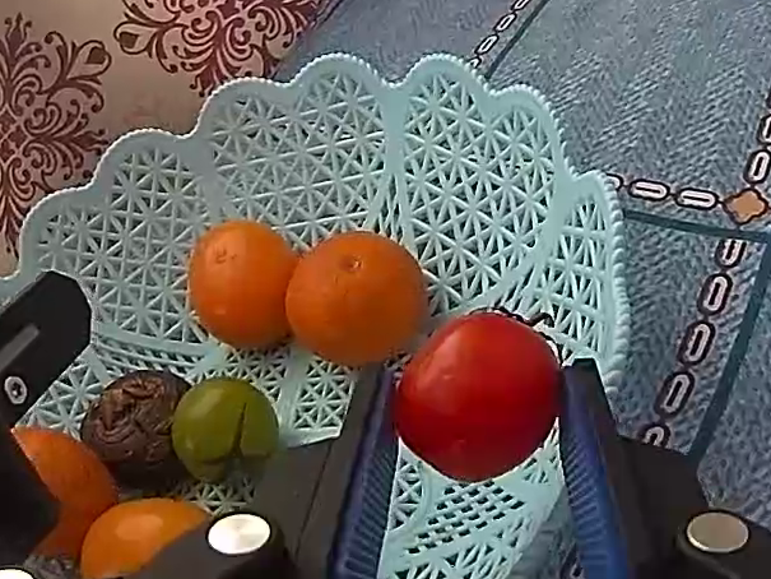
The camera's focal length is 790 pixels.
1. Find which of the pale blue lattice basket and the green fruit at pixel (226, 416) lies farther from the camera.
the pale blue lattice basket
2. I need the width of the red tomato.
2.3 cm
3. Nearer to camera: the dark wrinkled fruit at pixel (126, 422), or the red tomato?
the red tomato
